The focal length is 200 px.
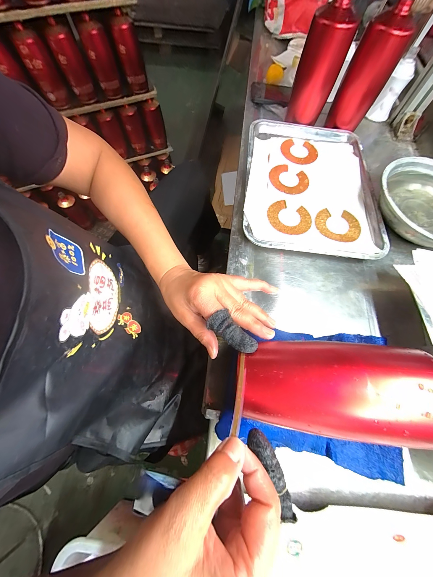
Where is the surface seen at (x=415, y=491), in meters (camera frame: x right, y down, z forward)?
(0.244, 0.248, 0.247)

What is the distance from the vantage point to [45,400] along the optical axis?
16.5 cm

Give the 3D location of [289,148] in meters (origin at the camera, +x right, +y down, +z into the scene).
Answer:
(0.168, -0.323, 0.456)

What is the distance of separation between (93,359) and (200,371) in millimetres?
198

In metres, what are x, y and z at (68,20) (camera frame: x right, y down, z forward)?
(-0.446, -0.811, 0.608)

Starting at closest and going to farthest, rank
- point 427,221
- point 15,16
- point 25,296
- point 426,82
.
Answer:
point 25,296 < point 427,221 < point 426,82 < point 15,16

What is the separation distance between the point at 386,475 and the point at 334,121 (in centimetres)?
71.4

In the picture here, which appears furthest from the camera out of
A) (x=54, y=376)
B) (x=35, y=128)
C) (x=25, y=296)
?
(x=35, y=128)

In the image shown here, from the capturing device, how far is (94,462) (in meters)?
0.290

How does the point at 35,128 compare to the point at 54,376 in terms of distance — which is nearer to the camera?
the point at 54,376

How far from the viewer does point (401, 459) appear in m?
0.250

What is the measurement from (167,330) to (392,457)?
1.213 feet

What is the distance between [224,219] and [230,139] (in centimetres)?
46.7

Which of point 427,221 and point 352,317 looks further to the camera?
point 427,221

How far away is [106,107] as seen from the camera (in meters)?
0.800

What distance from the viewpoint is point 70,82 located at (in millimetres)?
714

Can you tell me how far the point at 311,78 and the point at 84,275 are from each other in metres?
0.637

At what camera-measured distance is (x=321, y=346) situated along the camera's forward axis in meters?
0.199

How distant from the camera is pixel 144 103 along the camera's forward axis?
2.768ft

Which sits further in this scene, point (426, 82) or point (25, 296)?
point (426, 82)

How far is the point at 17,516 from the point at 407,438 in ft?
3.890

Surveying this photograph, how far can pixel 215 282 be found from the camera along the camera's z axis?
23.4cm

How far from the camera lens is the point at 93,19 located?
0.620 m
